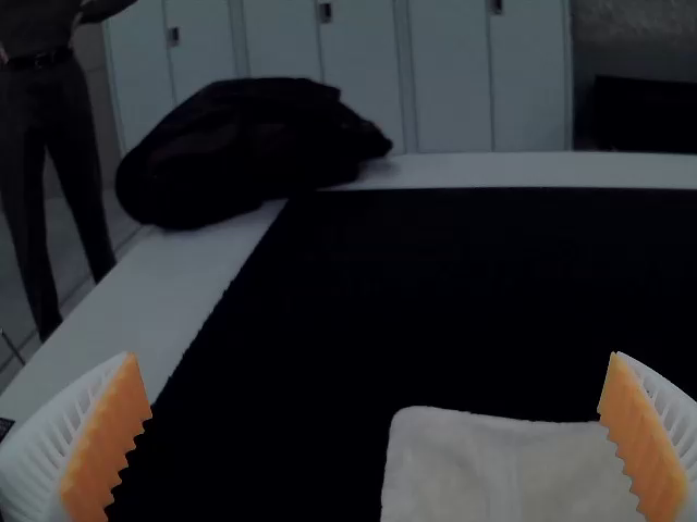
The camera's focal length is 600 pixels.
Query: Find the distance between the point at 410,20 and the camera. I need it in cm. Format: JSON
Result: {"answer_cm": 320.2}
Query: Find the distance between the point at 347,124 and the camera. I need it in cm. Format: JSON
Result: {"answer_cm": 95.3}
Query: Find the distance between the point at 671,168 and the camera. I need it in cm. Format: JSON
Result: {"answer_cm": 97.3}
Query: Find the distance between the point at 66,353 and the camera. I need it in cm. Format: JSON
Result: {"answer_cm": 55.3}
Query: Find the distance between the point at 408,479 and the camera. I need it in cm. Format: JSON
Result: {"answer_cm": 35.7}
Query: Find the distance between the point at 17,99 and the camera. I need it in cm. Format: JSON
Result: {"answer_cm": 141.6}
